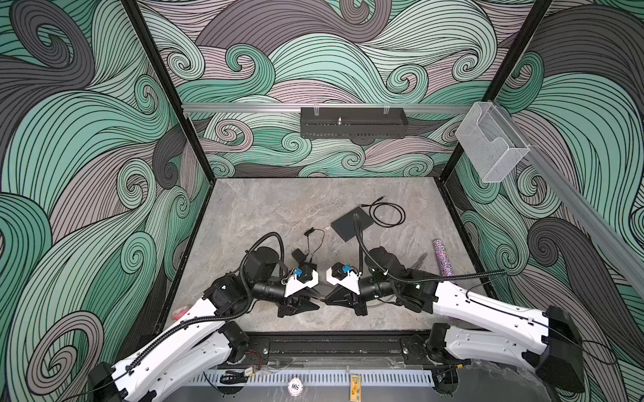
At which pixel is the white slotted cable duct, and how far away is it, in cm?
(416, 376), 71.2 cm
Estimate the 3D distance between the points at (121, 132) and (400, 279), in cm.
85.6
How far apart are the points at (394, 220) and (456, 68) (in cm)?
62.6
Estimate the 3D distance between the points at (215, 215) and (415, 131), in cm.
97.1
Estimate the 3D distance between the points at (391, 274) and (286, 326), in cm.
45.3
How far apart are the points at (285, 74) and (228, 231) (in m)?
0.670
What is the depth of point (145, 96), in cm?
81.2
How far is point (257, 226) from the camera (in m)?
1.058
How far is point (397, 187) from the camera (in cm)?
121.6
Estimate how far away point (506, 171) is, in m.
0.819
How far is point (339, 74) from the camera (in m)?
0.901
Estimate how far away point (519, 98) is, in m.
0.834
